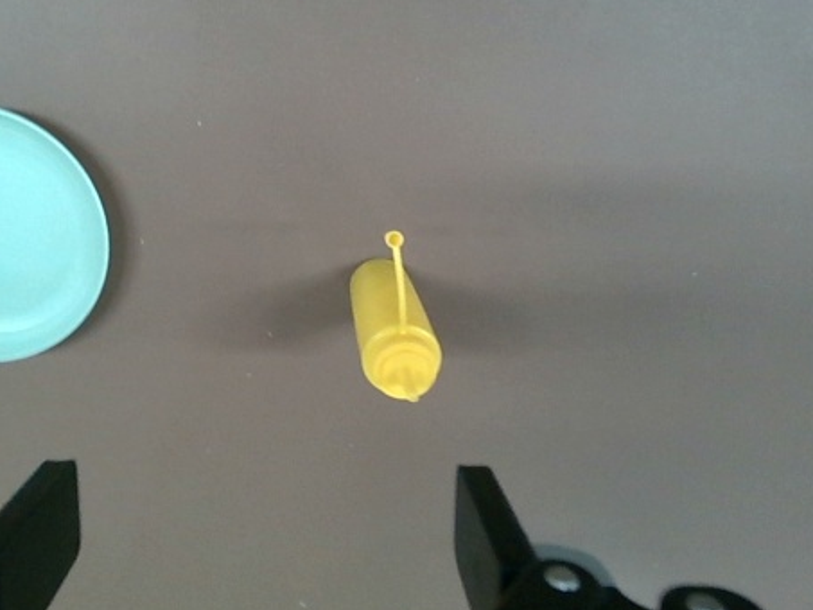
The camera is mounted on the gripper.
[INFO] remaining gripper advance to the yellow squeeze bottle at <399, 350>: 24.1 cm.
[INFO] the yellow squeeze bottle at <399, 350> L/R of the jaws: Right.
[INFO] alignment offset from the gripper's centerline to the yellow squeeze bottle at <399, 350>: Right 6.1 cm, down 3.8 cm.
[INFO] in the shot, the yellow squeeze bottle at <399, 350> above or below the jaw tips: Above.
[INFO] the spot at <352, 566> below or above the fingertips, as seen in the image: Below.
